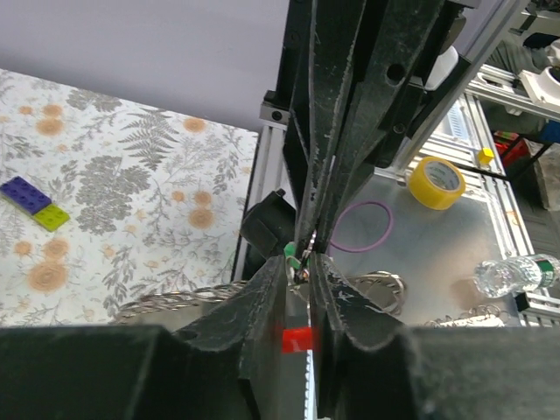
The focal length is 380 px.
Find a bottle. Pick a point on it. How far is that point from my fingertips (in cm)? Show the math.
Where the fingertips would meet: pixel (296, 261), depth ≈ 14.9 cm
Bottle: pixel (528, 273), depth ≈ 64.8 cm
Forward = object depth − fingertip depth = 64.8 − 14.9 = 49.9 cm
Right of the fingertips ≈ 39.5 cm
Down from the fingertips ≈ 8.4 cm
Straight-line distance = √(forward² + right² + down²) = √(49.9² + 39.5² + 8.4²) = 64.2 cm
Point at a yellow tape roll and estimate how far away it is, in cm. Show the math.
Location: (435, 181)
Opposite edges: (416, 167), (457, 200)
Apparent size = √((457 − 416)² + (200 − 167)²) = 53 px
True size ≈ 10.3 cm
Depth = focal length × true size / apparent size = 380 × 10.3 / 53 = 73.8 cm
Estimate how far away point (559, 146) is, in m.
2.206
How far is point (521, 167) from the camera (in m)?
1.684
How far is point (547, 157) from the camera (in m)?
2.107
